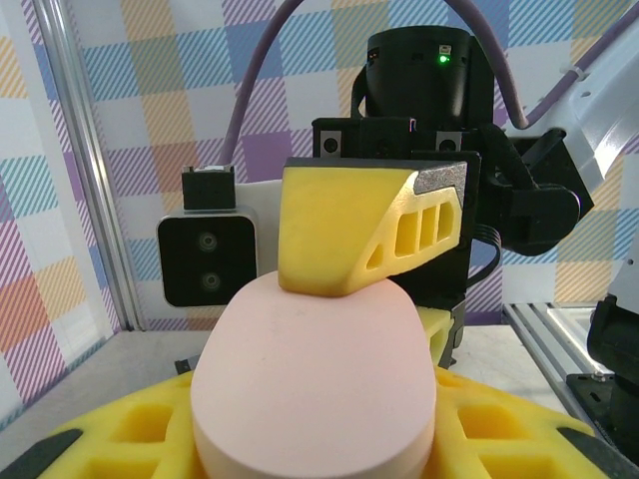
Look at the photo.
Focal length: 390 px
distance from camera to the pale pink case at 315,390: 6 cm.
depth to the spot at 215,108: 68 cm.
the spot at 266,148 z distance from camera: 69 cm.
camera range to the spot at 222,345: 7 cm.
